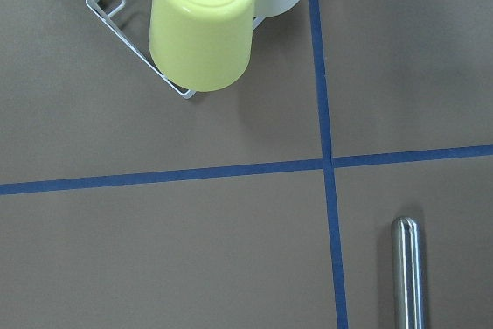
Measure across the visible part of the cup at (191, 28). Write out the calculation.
Real size ~ 6.6 cm
Edge pixels: (150, 28), (252, 28)
Apparent size = 252 - 150 = 102 px
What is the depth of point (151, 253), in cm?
37.8
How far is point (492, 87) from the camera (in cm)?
39.0
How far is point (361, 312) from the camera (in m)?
0.377
